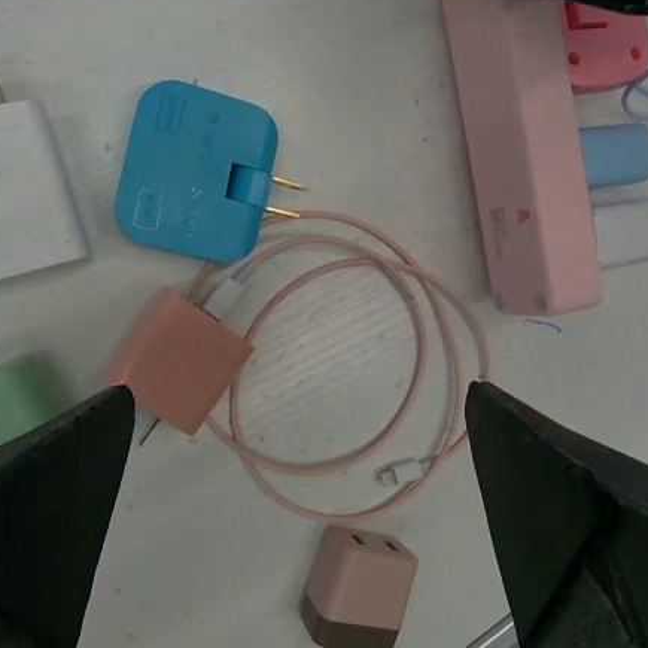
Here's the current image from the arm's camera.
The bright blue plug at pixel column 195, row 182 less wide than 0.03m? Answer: no
